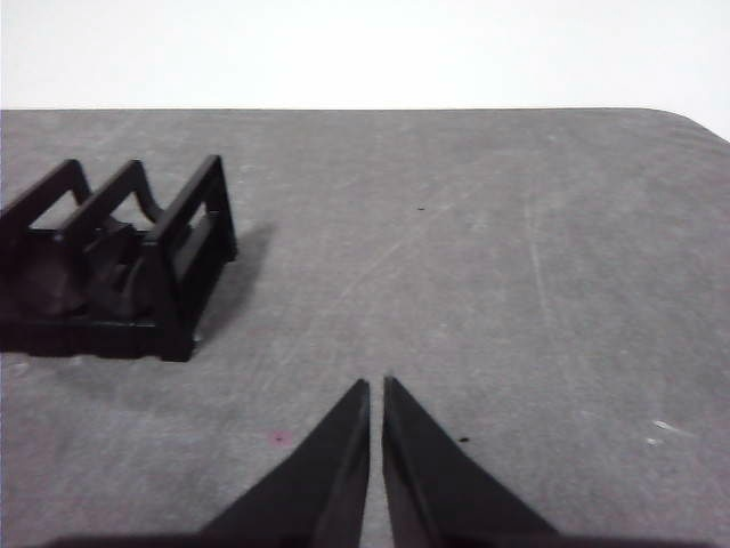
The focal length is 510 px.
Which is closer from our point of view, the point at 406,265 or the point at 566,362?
the point at 566,362

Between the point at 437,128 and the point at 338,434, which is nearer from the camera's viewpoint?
the point at 338,434

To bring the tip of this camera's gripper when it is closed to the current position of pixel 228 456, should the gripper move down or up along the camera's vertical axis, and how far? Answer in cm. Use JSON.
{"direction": "down", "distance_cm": 5.6}

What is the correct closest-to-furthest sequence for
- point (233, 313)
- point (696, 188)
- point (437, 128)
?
point (233, 313) → point (696, 188) → point (437, 128)

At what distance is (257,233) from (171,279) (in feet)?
0.490

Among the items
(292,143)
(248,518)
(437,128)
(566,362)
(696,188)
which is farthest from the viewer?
(437,128)

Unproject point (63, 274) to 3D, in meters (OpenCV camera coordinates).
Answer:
(-0.184, 0.001, 0.306)

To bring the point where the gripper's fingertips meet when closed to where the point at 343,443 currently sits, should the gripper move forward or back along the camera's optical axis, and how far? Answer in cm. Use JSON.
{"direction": "back", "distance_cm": 3.4}

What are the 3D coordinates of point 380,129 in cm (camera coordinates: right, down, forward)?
(0.7, -17.3, 62.2)

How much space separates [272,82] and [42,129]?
0.276m

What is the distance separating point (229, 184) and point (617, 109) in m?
0.524

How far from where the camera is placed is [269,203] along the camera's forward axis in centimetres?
45.6

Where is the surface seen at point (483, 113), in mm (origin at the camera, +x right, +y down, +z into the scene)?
(143, -209, 678)

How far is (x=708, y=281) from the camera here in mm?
361

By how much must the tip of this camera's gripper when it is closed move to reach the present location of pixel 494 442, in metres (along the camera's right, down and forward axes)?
(0.057, 0.052, 0.124)

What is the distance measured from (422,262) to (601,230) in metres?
0.157

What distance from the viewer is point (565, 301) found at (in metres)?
0.340

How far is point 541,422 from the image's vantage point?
25.8cm

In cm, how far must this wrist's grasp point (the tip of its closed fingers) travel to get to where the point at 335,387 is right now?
15.8

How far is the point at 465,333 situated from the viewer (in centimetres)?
31.3

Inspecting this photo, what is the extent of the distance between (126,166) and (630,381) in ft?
1.077

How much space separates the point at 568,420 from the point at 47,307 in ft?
0.940

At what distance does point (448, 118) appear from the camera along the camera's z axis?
65.8 centimetres

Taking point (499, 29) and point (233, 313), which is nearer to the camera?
point (233, 313)

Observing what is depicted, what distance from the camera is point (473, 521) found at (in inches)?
2.67

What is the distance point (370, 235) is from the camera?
1.347ft

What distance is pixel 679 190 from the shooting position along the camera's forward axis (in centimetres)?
48.5
